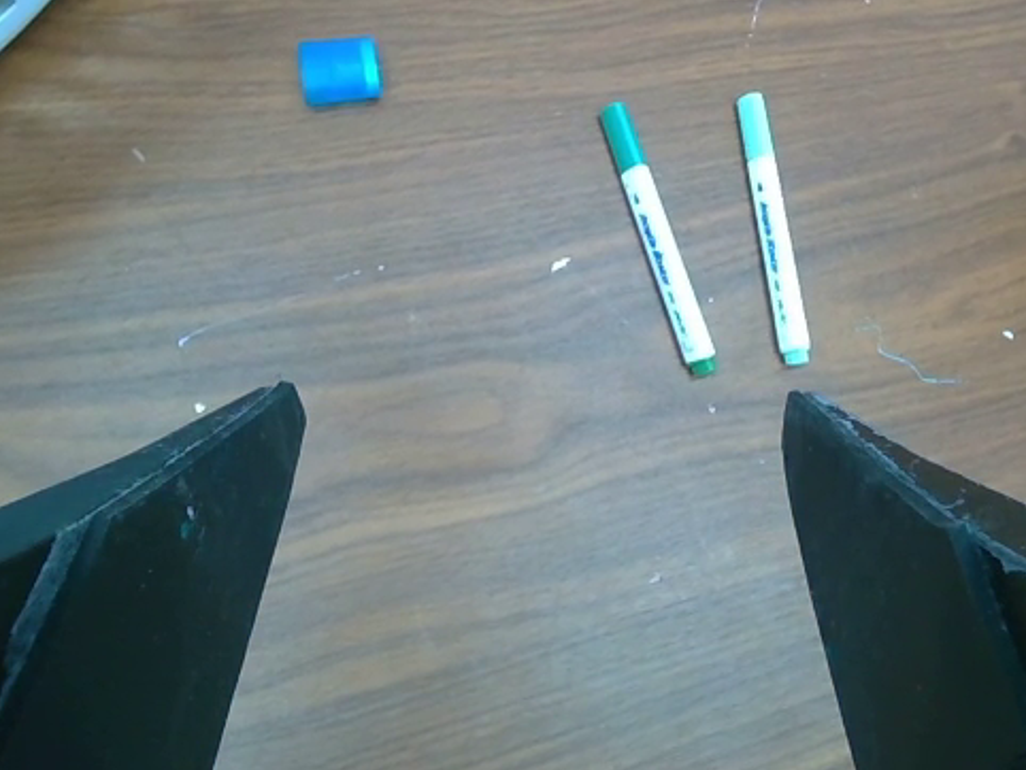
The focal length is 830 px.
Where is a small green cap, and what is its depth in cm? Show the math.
Location: (616, 118)
Edge pixels: (610, 104), (633, 166)
Apparent size = √((633 − 610)² + (166 − 104)²) = 66 px
True size ≈ 2.9 cm
Distance = focal length × true size ÷ apparent size = 830 × 2.9 ÷ 66 = 36.5 cm
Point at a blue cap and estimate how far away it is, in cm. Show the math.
Location: (341, 67)
Edge pixels: (301, 74), (380, 68)
Apparent size = √((380 − 301)² + (74 − 68)²) = 79 px
True size ≈ 3.1 cm
Distance = focal length × true size ÷ apparent size = 830 × 3.1 ÷ 79 = 32.6 cm
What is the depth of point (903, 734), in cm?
9.5
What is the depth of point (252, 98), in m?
0.339
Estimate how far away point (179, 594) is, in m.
0.104
